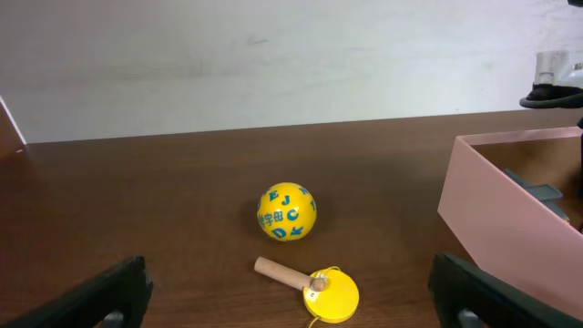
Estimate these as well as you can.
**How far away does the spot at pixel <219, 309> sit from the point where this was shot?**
26.8 centimeters

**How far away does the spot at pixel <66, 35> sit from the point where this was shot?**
52.9 centimeters

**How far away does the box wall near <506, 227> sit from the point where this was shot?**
24.8 centimeters

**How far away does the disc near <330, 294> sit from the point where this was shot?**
26.3 centimeters

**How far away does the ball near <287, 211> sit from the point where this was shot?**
30.2 centimeters

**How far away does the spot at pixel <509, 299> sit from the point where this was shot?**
6.3 centimeters

